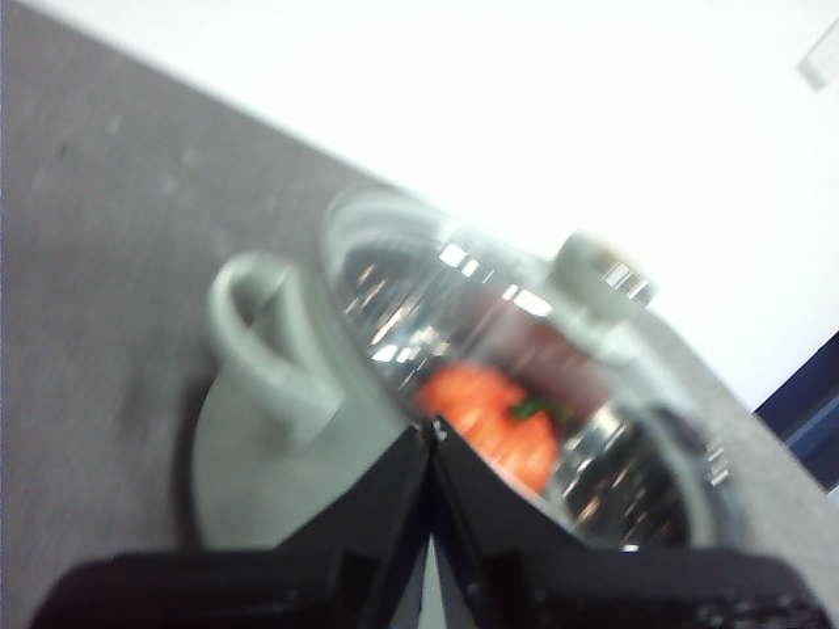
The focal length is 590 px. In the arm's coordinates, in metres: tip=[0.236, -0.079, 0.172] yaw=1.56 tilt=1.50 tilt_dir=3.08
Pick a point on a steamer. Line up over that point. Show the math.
Steamer: pixel (283, 433)
Spot straight below the gripper: below the picture
Gap right in the picture ≈ -0.017 m
Gap up in the picture ≈ 0.072 m
Picture right, in the arm's axes = (cos(yaw), sin(yaw)) = (cos(1.56), sin(1.56)) = (0.011, 1.000)
Picture up, in the arm's axes = (-sin(yaw), cos(yaw)) = (-1.000, 0.011)
Move = gap right × picture right + gap up × picture up = -0.017 × (0.011, 1.000) + 0.072 × (-1.000, 0.011) = (-0.072, -0.016) m
Goal = tip + move = (0.236, -0.079) + (-0.072, -0.016) = (0.164, -0.095) m
Length of the move = √((-0.072)² + (-0.016)²) = 0.074 m
Lined up already (within 0.02 m)? 0.074 ≥ 0.02, so no
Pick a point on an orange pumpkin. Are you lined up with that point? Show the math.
Orange pumpkin: pixel (492, 413)
Spot straight below the gripper: below the picture
Gap right in the picture ≈ 0.074 m
Gap up in the picture ≈ 0.133 m
Picture right, in the arm's axes = (cos(yaw), sin(yaw)) = (cos(1.56), sin(1.56)) = (0.011, 1.000)
Picture up, in the arm's axes = (-sin(yaw), cos(yaw)) = (-1.000, 0.011)
Move = gap right × picture right + gap up × picture up = 0.074 × (0.011, 1.000) + 0.133 × (-1.000, 0.011) = (-0.132, 0.075) m
Goal = tip + move = (0.236, -0.079) + (-0.132, 0.075) = (0.104, -0.004) m
Length of the move = √((-0.132)² + 0.075²) = 0.152 m
Lined up (within 0.02 m)? 0.152 ≥ 0.02, so no
